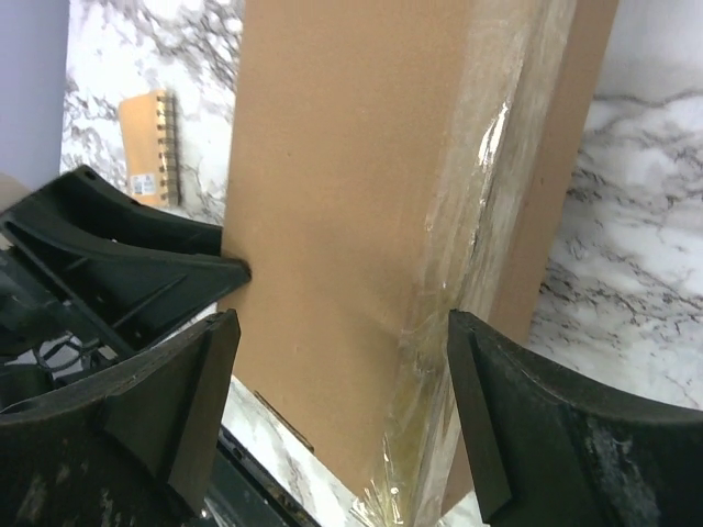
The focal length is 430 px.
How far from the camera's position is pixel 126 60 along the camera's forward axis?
43.9cm

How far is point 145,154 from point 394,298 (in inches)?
13.32

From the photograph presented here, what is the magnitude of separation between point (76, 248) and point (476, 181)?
19.7 cm

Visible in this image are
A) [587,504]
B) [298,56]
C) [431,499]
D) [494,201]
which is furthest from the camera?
[298,56]

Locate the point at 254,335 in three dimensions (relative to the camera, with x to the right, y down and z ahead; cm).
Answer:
(-6.1, 4.2, 26.2)

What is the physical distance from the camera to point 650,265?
191mm

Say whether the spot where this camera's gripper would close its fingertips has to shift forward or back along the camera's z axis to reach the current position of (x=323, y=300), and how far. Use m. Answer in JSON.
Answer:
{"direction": "forward", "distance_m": 0.064}

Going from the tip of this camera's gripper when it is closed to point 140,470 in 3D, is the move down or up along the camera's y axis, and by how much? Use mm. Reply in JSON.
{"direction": "down", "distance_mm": 21}

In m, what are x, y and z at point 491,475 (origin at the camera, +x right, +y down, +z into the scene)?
(0.032, 0.049, 0.100)

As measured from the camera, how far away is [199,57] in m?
0.367

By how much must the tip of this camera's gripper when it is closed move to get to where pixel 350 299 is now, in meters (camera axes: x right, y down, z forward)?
(0.004, -0.004, 0.050)

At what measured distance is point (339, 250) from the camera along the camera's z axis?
20.2 cm

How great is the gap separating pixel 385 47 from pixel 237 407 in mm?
327

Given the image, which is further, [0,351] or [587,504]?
[0,351]

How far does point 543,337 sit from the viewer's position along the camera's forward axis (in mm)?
222

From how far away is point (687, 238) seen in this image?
0.598ft

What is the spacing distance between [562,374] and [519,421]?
1.4 centimetres

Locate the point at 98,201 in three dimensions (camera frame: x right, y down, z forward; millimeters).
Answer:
(-160, -41, 266)

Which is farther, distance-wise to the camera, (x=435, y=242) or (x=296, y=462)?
(x=296, y=462)

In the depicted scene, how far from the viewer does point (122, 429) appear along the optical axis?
0.256 feet

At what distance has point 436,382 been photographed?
0.532 ft

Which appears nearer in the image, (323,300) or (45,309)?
(323,300)

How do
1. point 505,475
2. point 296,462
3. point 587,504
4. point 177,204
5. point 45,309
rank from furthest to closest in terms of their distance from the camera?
point 177,204
point 296,462
point 45,309
point 505,475
point 587,504

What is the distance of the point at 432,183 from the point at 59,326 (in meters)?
0.234

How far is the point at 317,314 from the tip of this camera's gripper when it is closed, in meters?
0.069

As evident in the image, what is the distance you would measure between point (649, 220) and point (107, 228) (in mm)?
303

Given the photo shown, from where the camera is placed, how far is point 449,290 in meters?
0.158
